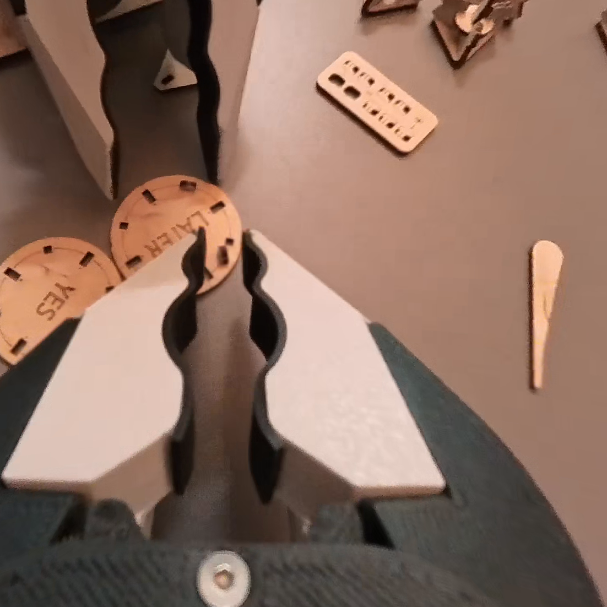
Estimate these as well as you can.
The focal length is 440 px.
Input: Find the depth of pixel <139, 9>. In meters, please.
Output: About 0.193 m.
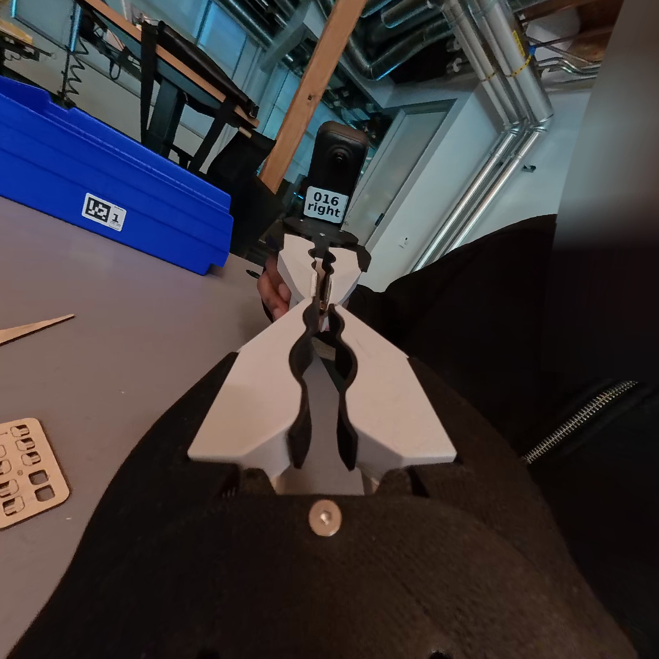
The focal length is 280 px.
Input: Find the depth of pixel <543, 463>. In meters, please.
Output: About 0.194 m.
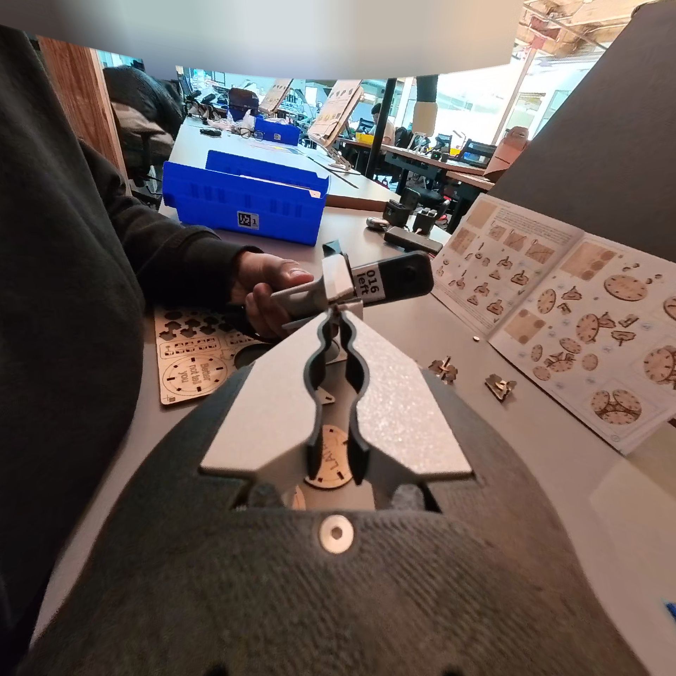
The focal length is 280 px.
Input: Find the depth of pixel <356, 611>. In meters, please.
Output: About 0.041 m.
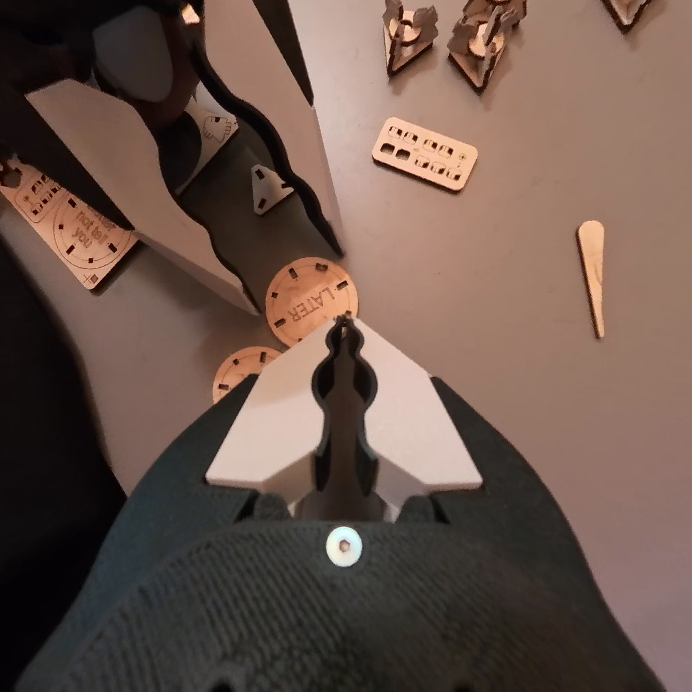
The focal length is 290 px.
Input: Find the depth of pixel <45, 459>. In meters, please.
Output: About 0.149 m.
